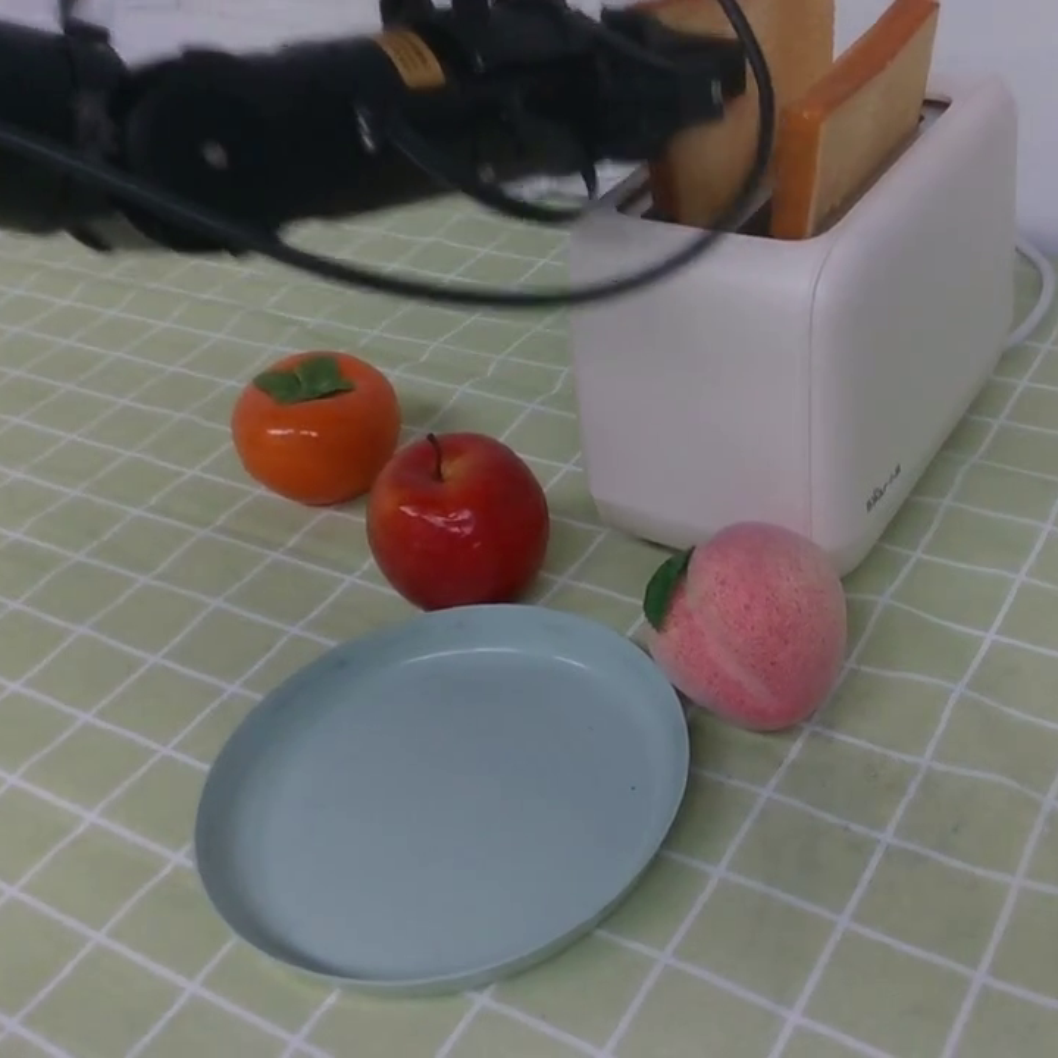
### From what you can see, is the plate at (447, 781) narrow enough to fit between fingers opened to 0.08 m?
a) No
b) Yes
a)

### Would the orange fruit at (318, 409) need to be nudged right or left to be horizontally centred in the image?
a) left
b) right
b)

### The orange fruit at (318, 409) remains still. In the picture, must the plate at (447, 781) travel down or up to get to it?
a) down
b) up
b)

